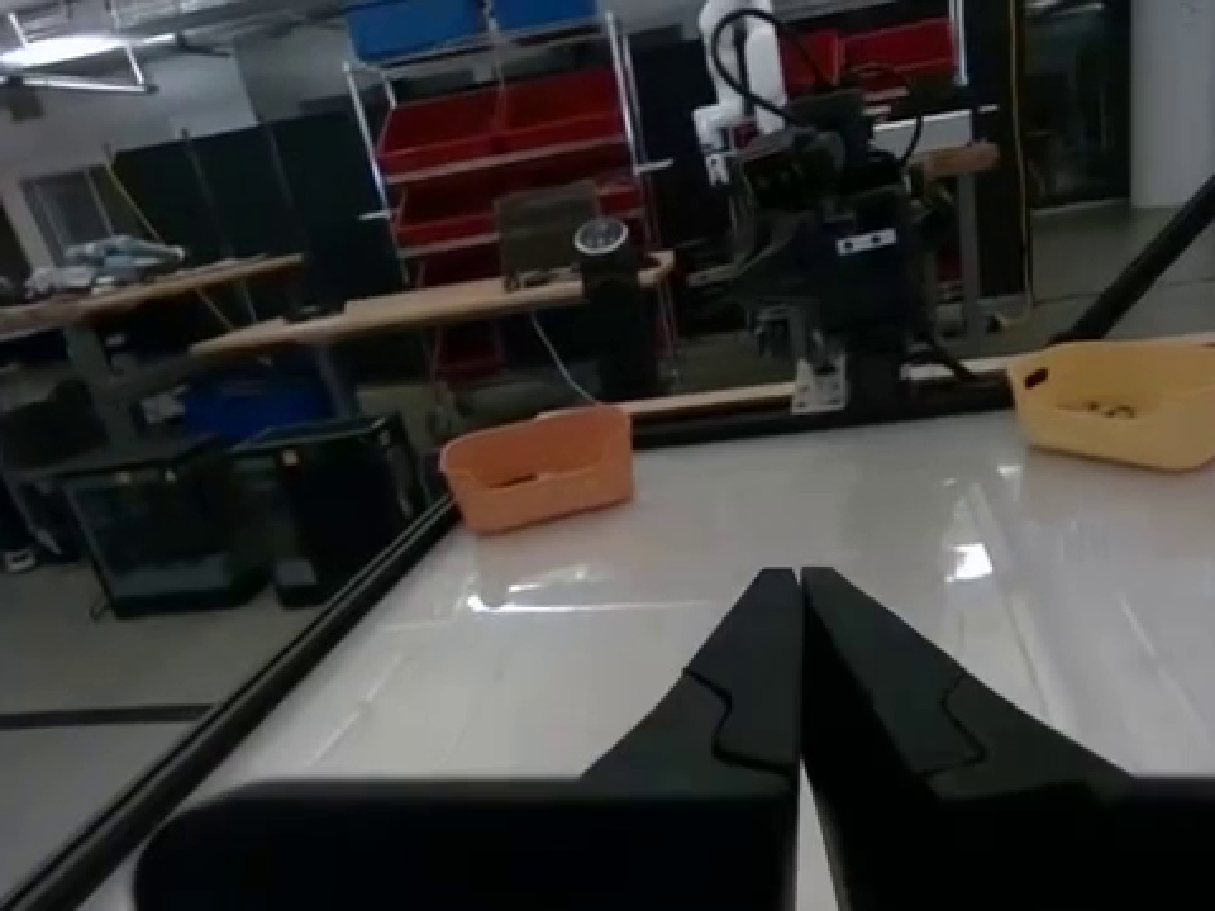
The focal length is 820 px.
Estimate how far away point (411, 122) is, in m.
3.698
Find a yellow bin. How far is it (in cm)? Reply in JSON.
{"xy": [1120, 393], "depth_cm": 64.6}
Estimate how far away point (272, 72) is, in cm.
408.5
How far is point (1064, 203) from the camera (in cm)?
451.0
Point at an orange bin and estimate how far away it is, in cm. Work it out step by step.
Pixel: (540, 469)
Edge pixels: (451, 490), (631, 448)
Size in pixels = √((631 − 451)² + (490 − 448)²) = 185 px
True size ≈ 14.3 cm
Depth = focal length × true size / size in pixels = 820 × 14.3 / 185 = 63.4 cm
